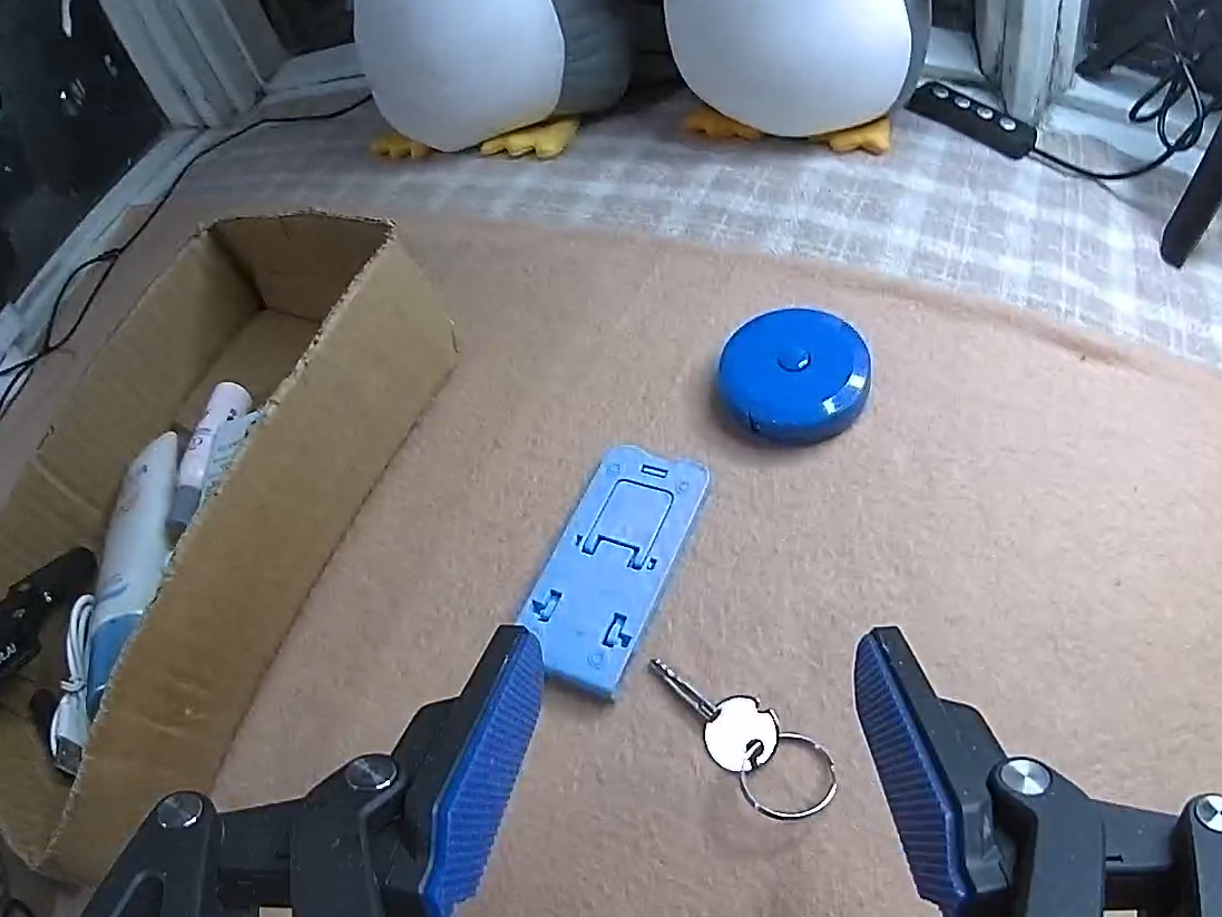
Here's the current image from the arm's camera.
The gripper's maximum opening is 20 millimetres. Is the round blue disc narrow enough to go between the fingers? no
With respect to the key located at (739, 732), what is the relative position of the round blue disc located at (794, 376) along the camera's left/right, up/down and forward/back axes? 20 millimetres right, 99 millimetres up and 43 millimetres forward
